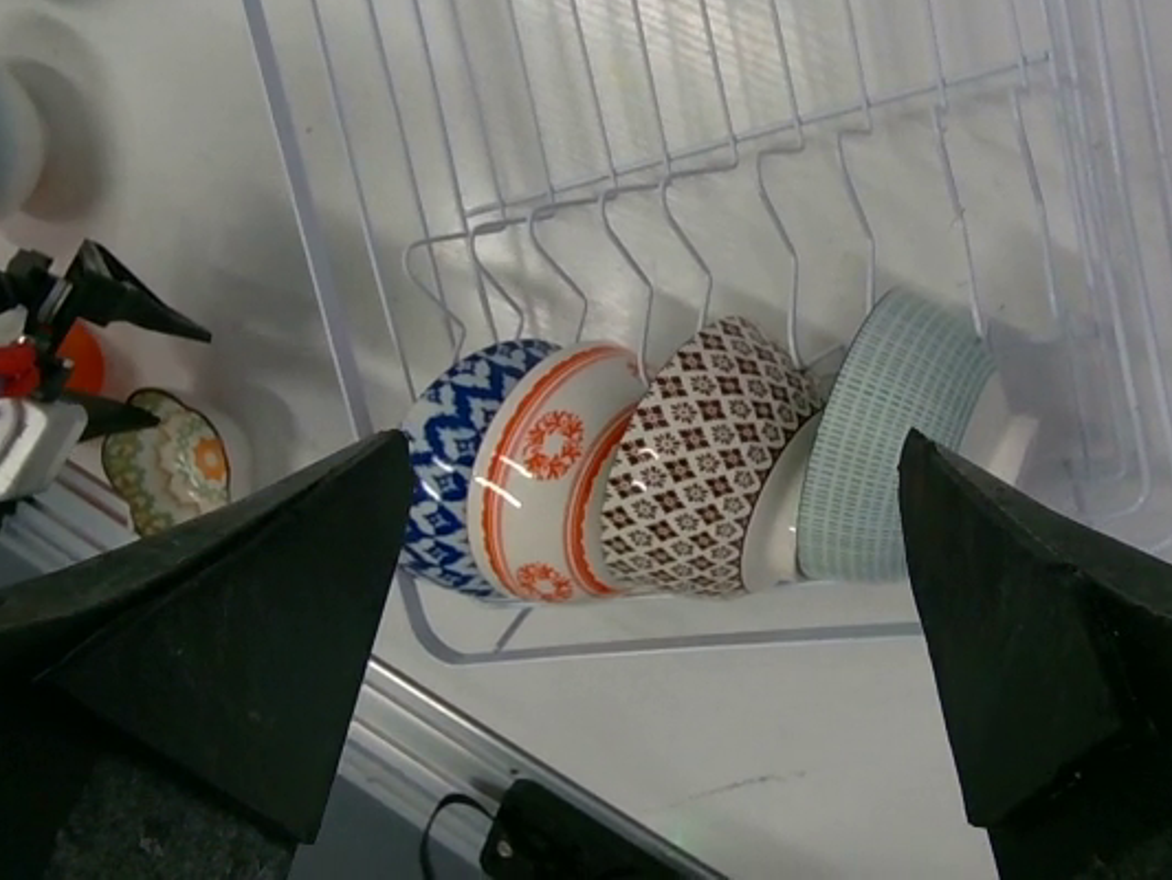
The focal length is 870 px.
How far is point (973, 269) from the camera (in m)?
0.37
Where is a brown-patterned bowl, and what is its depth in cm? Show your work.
Location: (715, 423)
Opposite edges: (677, 593), (743, 320)
Size in pixels = sqrt((743 - 677)^2 + (593 - 320)^2) = 281 px
Physical size: about 10.3 cm
Distance from the camera = focal length * physical size / size in pixels = 870 * 10.3 / 281 = 31.9 cm
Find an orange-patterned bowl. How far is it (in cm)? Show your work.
Location: (555, 438)
Opposite edges: (537, 601), (568, 350)
Size in pixels = sqrt((568 - 537)^2 + (601 - 350)^2) = 253 px
Physical size: about 9.8 cm
Distance from the camera = focal length * physical size / size in pixels = 870 * 9.8 / 253 = 33.7 cm
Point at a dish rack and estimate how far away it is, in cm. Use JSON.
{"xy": [636, 82], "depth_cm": 40.9}
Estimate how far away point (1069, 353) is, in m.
0.37
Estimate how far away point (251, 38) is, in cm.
46.5
